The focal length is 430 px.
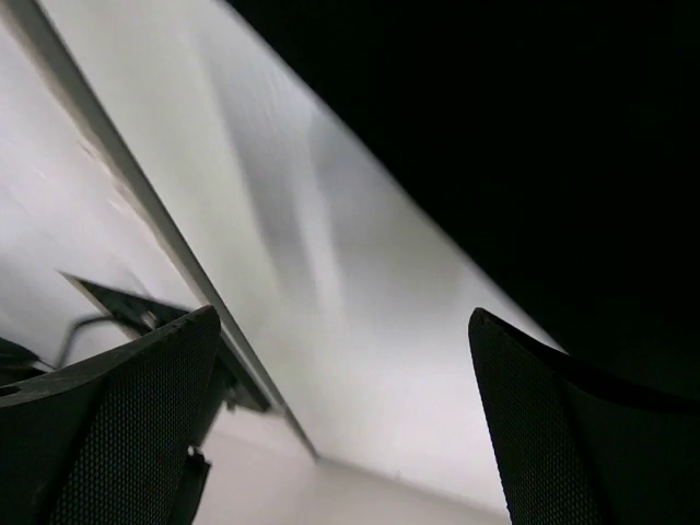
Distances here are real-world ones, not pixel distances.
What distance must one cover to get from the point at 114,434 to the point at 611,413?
9.0cm

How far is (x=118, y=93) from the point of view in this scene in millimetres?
155

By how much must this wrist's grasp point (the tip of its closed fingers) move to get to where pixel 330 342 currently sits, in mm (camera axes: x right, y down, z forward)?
(-13, 34, 126)

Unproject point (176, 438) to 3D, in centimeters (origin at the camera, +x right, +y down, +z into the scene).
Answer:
(-4.9, 4.8, 11.3)

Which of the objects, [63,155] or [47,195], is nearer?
[63,155]

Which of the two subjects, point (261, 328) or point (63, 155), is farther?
point (261, 328)

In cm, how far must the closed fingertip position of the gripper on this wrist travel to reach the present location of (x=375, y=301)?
6.8

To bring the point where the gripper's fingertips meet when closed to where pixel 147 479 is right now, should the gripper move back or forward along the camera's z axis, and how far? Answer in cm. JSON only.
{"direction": "back", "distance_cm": 5.1}

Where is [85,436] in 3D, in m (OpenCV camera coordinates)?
(-0.049, 0.032, 0.076)

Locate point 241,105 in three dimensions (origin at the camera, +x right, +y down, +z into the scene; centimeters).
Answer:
(-3.9, -5.1, 14.1)

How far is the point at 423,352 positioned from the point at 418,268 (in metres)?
0.08

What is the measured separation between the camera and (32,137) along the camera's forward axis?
183 mm

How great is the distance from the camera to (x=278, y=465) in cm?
57.8

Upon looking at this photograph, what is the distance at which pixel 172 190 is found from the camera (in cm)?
19.4

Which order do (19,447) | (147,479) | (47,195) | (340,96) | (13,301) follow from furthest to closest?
(13,301) → (47,195) → (340,96) → (147,479) → (19,447)

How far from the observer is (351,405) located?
0.37 metres

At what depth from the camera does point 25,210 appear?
0.24 meters

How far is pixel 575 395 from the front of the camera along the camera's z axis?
7.5 cm

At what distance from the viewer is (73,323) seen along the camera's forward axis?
419 millimetres

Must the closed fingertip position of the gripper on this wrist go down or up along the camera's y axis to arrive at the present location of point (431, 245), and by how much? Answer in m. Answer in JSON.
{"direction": "up", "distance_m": 0.024}

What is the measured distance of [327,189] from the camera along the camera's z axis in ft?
0.53

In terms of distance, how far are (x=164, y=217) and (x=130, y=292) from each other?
0.11 m

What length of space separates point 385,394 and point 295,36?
262 mm

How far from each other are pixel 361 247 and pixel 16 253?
0.28 metres

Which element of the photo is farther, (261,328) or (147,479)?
(261,328)

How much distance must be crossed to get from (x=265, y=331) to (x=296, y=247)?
0.12 metres

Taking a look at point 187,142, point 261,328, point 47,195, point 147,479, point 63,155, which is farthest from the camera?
point 261,328
